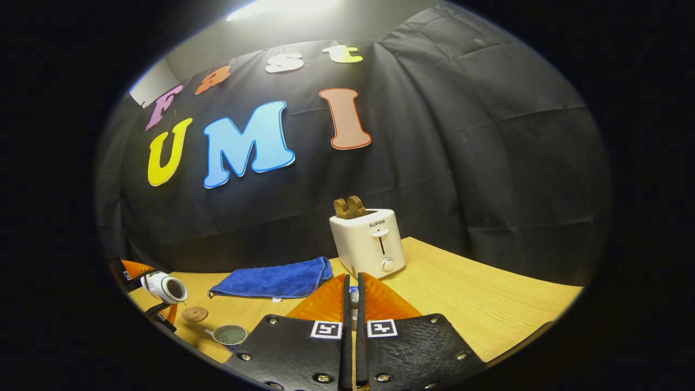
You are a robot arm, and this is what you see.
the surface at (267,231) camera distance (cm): 51.2
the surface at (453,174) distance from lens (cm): 54.7
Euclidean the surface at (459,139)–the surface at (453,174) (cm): 14.5
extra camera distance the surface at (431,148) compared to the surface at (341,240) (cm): 17.7
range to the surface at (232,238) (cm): 48.4
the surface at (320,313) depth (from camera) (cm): 7.8
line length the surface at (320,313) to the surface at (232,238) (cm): 55.9
